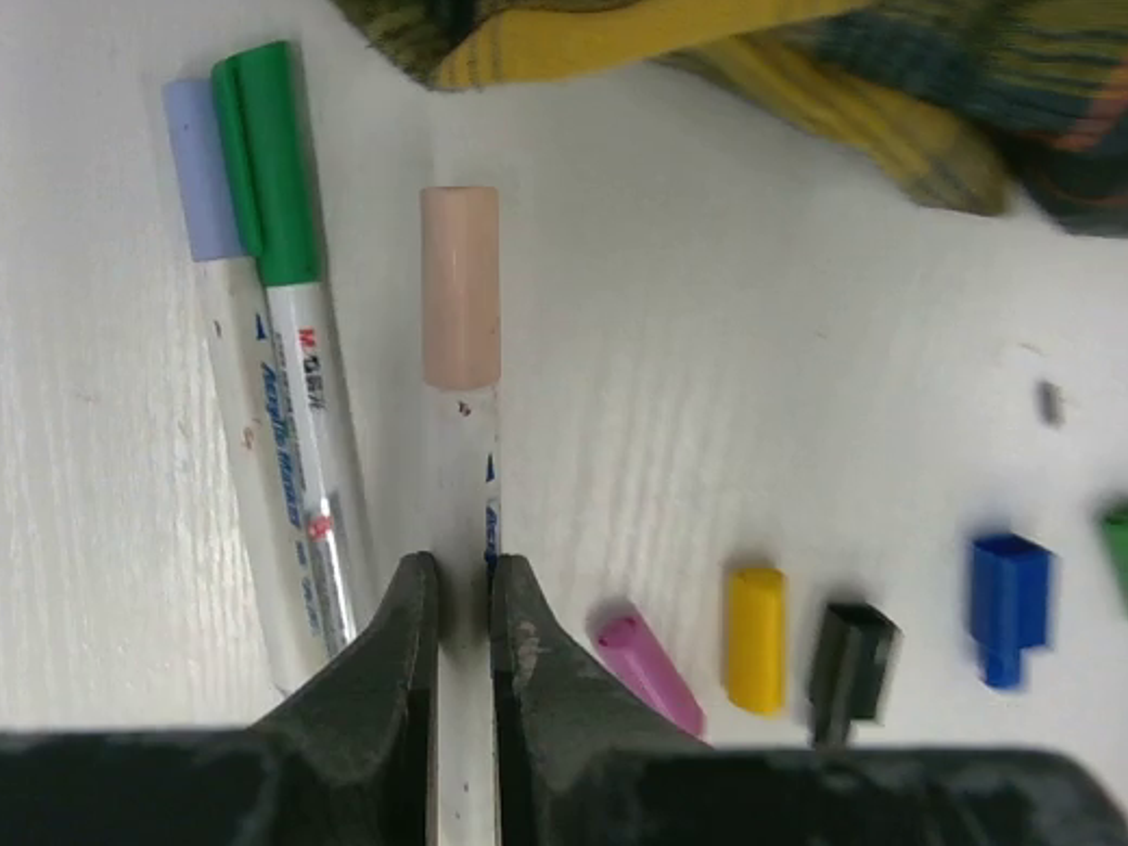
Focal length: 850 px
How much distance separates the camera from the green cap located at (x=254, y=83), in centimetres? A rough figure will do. 14cm
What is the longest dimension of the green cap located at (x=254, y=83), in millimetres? 39mm
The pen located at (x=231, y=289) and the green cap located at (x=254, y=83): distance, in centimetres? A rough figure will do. 3cm
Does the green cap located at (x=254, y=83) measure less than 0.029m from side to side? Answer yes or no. yes
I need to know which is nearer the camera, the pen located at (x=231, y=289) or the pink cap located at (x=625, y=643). the pen
